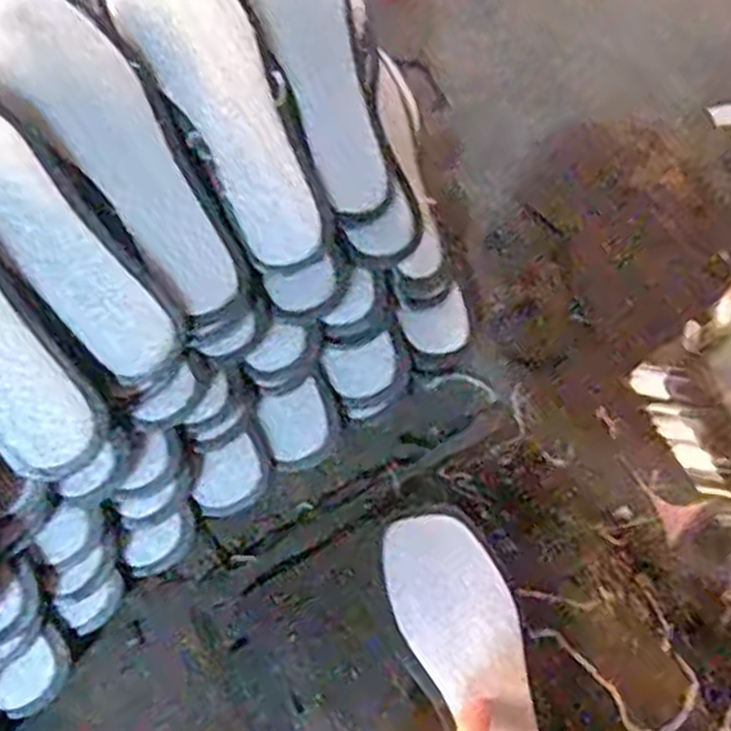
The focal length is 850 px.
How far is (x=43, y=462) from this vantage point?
47.2 centimetres

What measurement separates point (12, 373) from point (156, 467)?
0.12 meters

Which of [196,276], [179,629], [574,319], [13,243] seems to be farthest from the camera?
[574,319]

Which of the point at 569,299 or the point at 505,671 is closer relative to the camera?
the point at 505,671

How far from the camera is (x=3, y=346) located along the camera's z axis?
46.7cm

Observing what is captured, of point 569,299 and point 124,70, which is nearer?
point 124,70

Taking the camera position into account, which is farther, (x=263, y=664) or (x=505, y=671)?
(x=263, y=664)

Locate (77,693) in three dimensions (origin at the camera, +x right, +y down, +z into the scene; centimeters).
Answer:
(-19.1, 21.8, 55.7)

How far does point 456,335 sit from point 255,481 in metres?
0.20

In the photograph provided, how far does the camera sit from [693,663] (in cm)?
56.8

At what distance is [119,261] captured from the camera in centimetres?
49.9

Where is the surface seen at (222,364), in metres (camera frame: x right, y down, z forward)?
(-0.096, 0.000, 0.567)

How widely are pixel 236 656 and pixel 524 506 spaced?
9.14 inches

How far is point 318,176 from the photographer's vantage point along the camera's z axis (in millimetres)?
555

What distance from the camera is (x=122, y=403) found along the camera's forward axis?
1.699 ft

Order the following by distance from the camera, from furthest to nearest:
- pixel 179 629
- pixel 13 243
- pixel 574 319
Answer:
pixel 574 319 > pixel 179 629 > pixel 13 243

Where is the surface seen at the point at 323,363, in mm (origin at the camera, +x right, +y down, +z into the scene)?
(-30, -1, 616)

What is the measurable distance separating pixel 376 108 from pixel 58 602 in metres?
0.40

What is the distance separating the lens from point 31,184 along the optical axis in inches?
19.04

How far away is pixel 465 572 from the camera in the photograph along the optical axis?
0.56 meters

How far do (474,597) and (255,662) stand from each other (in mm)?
164

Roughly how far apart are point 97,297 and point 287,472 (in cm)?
20.0

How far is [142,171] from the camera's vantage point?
51.3 cm
